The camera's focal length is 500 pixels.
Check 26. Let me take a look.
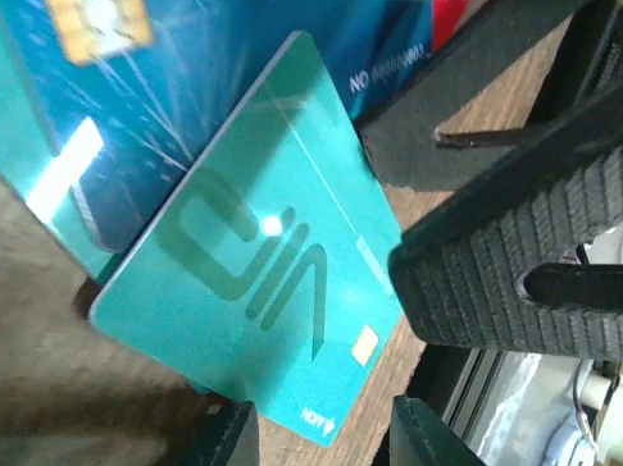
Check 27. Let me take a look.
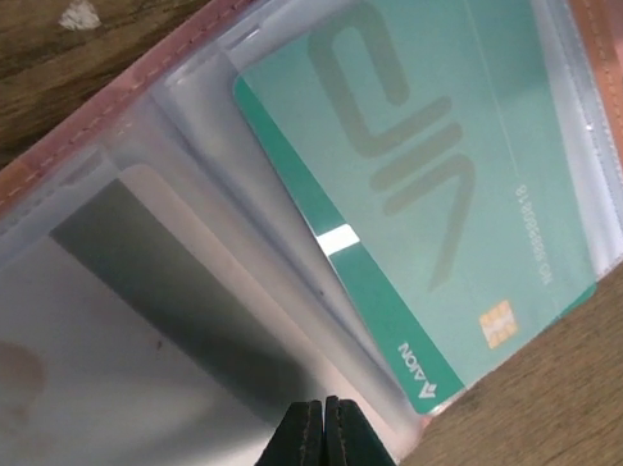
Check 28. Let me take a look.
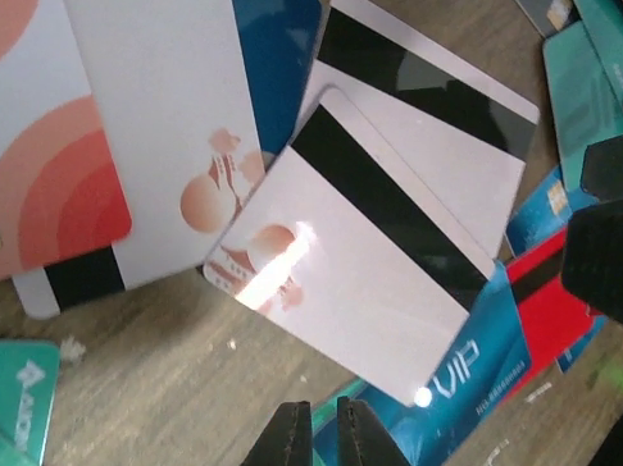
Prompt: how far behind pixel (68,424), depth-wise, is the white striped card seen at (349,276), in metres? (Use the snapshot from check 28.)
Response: Something like 0.030 m.

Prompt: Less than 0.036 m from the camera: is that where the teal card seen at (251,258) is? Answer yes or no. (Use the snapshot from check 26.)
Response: no

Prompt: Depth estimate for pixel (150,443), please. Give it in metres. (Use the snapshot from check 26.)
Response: It's about 0.080 m away.

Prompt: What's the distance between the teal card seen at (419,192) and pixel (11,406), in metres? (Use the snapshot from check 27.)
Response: Estimated: 0.077 m.

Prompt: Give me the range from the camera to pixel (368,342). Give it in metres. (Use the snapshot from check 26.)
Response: It's 0.130 m away.

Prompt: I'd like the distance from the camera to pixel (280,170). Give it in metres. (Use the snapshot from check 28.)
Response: Its depth is about 0.116 m.

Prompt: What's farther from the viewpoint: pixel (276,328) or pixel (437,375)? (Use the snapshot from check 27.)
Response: That would be pixel (437,375).

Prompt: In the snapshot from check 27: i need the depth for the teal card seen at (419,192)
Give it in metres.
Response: Somewhere near 0.094 m.

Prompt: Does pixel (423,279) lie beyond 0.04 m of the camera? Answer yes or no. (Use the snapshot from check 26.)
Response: yes

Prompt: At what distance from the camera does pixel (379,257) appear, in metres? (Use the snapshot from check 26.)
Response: Estimated at 0.122 m.

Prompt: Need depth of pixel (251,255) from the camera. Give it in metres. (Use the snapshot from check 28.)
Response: 0.117 m or so.

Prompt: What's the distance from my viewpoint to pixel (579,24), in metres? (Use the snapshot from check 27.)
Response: Maybe 0.098 m.

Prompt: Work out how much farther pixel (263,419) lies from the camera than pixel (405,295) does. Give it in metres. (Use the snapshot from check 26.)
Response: It's 0.041 m deeper.

